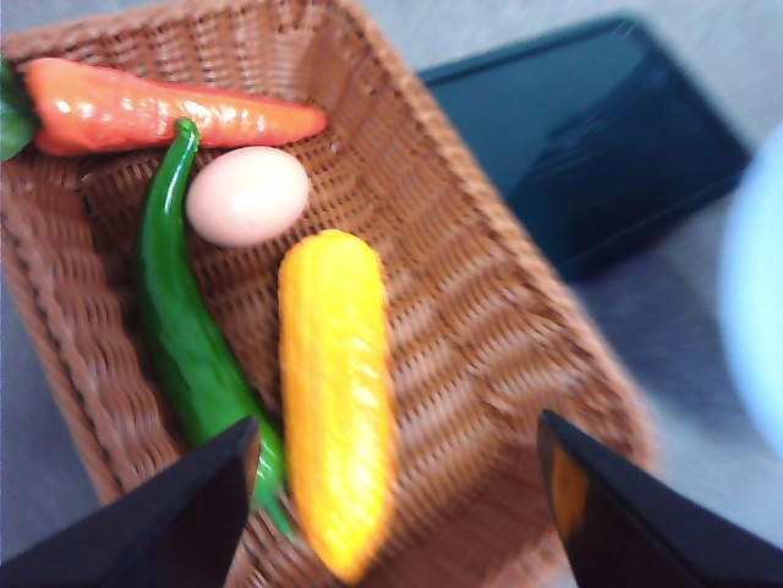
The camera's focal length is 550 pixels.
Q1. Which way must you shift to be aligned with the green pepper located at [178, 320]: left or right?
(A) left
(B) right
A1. (A) left

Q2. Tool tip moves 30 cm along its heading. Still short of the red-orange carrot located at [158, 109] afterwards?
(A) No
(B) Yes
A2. (A) No

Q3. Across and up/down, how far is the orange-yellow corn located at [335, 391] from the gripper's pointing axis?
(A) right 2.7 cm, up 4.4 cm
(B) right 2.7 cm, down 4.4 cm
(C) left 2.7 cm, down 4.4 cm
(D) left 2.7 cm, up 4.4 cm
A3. (C) left 2.7 cm, down 4.4 cm

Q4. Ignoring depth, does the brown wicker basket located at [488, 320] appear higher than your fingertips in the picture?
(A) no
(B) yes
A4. (B) yes

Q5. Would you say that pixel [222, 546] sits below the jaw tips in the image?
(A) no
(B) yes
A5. (B) yes

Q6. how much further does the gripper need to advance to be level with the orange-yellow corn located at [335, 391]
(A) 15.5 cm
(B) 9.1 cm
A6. (B) 9.1 cm

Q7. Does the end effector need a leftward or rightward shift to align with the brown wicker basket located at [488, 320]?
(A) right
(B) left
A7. (A) right

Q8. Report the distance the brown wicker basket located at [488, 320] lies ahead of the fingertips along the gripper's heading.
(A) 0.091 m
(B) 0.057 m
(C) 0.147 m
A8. (C) 0.147 m

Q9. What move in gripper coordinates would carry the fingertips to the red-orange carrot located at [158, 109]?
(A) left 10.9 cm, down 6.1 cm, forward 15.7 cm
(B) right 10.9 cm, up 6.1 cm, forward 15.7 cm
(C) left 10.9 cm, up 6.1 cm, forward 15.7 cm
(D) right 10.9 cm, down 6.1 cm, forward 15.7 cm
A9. (C) left 10.9 cm, up 6.1 cm, forward 15.7 cm

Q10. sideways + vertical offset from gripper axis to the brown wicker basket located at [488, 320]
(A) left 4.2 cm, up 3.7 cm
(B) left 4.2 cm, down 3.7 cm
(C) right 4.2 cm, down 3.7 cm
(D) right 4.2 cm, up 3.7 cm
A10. (C) right 4.2 cm, down 3.7 cm

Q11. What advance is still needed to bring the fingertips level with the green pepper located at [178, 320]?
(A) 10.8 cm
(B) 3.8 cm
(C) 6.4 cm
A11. (A) 10.8 cm

